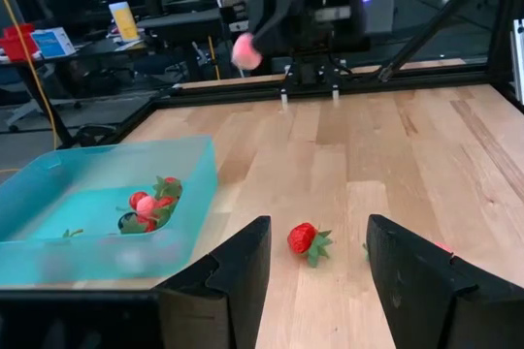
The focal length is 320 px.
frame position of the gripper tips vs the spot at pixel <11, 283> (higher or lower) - Higher.
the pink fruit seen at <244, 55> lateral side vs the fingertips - Left.
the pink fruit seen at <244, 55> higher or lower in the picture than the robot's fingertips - Higher.
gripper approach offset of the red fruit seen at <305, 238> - 0.17 m.
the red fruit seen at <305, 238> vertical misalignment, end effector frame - 0.11 m down.
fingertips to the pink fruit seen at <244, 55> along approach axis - 0.25 m.
